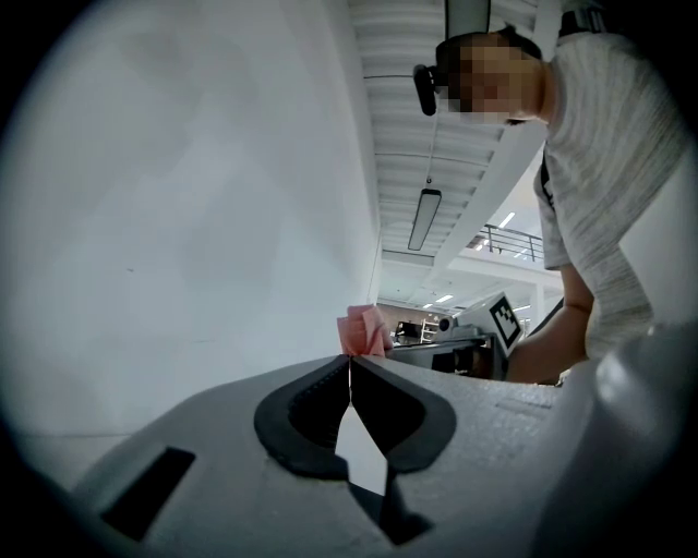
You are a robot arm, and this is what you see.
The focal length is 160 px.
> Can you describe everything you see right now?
My black-tipped gripper fingers are in front of me, with something pinkish-red just beyond their tips and a large pale wall to the left. On the right, a person in a light short-sleeved shirt leans in, near a device with a black-and-white square marker. Behind them is a bright indoor space with a white ribbed ceiling, hanging lights and an upper level with a railing.
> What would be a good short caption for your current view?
Wide-angle gripper view of a person working indoors
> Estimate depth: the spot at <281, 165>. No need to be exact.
32 cm.
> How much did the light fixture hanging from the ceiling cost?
I can't tell its price by looking.
